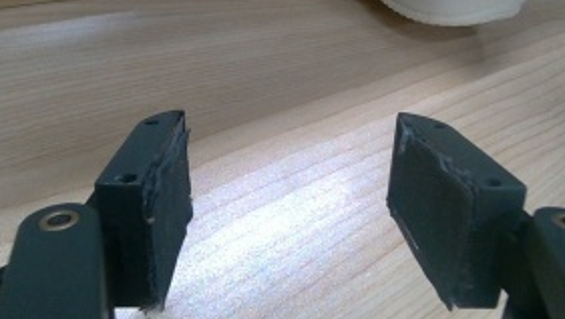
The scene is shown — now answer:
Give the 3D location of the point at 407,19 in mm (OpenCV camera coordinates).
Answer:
(77, -87, 272)

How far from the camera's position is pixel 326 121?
19.9cm

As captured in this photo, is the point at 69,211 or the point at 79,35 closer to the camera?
the point at 69,211

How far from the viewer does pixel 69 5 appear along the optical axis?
0.659ft

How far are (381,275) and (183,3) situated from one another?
0.165 meters

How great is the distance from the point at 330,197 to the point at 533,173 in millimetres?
110

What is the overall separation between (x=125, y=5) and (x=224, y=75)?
65 millimetres

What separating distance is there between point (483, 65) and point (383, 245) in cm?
15.4

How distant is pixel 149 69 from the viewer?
0.621ft

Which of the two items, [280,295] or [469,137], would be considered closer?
[280,295]

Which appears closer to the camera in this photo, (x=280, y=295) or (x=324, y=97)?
(x=280, y=295)

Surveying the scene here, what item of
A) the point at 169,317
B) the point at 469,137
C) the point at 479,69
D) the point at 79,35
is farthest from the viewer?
the point at 479,69

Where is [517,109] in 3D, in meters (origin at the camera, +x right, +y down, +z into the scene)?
(0.129, -0.028, 0.244)

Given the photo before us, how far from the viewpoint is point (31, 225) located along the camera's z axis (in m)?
0.071

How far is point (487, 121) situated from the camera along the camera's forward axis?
23.0cm

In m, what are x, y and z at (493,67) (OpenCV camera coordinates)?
(0.126, -0.055, 0.264)

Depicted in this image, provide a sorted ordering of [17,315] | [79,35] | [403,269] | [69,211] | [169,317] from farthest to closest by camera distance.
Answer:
[79,35] > [403,269] > [169,317] > [69,211] > [17,315]

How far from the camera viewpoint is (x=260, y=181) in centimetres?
16.9

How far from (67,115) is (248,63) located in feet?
0.280

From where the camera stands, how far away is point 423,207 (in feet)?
0.326

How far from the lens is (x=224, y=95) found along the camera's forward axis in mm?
192

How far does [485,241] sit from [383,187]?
0.101 m

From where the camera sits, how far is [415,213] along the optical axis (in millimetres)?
103
